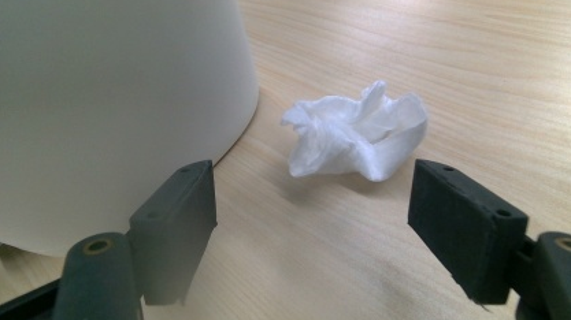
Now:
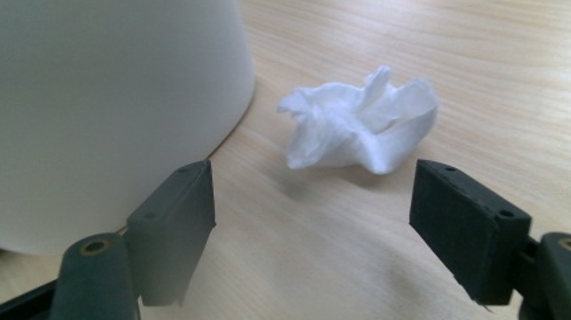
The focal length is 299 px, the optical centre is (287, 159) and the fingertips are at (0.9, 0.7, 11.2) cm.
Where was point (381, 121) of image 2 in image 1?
[377, 131]
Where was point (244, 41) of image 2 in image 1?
[248, 53]
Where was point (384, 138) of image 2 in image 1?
[379, 148]
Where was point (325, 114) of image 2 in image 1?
[324, 125]
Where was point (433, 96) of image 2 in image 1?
[424, 109]
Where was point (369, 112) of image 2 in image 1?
[365, 123]
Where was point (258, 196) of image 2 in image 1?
[262, 201]
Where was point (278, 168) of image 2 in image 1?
[281, 176]
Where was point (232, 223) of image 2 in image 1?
[238, 227]
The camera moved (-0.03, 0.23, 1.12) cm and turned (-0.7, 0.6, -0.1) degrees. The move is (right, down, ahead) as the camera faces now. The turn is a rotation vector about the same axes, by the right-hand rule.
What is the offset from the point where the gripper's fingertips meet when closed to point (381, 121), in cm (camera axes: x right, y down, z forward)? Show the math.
In image 1: (377, 131)
Lens distortion: small
With the camera's turn undone = (377, 131) rotated by (0.7, -0.6, 0.1) degrees = (374, 128)
Shift in x = 374 - 381 = -7 px, too small to triangulate
Depth by eye ≈ 16.2 cm
Right of the camera = (x - centre x) × depth / focal length = (381 - 287) × 16.2 / 299 = 5.1 cm
Down from the camera = (y - centre y) × depth / focal length = (121 - 159) × 16.2 / 299 = -2.1 cm
From the fingertips = (right, down, depth) - fingertips = (5.1, -2.1, 16.2) - (0.9, 0.7, 11.2) = (4.2, -2.8, 5.0) cm
Would the fingertips close on that exact spot? no
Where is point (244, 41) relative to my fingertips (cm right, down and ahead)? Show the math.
In image 1: (248, 53)
Lens distortion: small
With the camera's turn undone = (248, 53) rotated by (0.7, -0.6, 0.1) degrees = (245, 49)
Shift in y = 49 - 41 = 8 px, too small to triangulate
Depth by eye ≈ 18.2 cm
Right of the camera = (x - centre x) × depth / focal length = (244 - 287) × 18.2 / 299 = -2.6 cm
Down from the camera = (y - centre y) × depth / focal length = (41 - 159) × 18.2 / 299 = -7.2 cm
From the fingertips = (right, down, depth) - fingertips = (-2.6, -7.2, 18.2) - (0.9, 0.7, 11.2) = (-3.5, -7.9, 7.0) cm
Would the fingertips close on that exact spot? no
